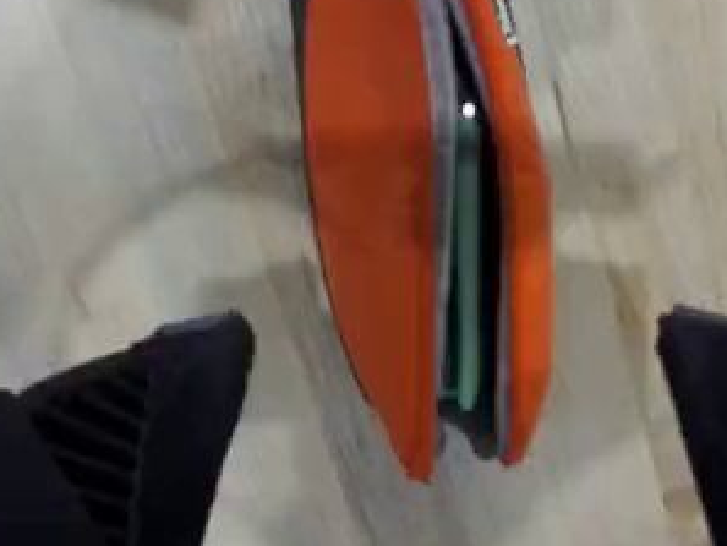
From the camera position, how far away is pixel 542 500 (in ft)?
1.30

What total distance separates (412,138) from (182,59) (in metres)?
0.12

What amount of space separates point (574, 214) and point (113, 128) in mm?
190

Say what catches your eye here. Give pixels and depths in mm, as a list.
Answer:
- bag (387, 165): 296 mm

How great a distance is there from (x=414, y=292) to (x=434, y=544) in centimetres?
15.3

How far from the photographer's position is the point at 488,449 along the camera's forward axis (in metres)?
0.33

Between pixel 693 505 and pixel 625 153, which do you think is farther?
pixel 693 505

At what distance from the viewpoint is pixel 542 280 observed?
0.29 m

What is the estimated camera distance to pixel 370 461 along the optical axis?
0.39 metres

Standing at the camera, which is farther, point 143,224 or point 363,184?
point 143,224

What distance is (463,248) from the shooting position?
0.963 feet

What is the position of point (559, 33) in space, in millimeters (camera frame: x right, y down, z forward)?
(80, -99, 361)

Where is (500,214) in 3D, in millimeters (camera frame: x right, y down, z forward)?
(44, -19, 285)

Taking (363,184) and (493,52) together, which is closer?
(493,52)

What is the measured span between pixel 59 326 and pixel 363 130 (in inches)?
6.17

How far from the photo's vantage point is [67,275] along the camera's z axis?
370 mm

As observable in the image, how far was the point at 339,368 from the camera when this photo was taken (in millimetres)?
382

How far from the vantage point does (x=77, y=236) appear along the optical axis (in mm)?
367
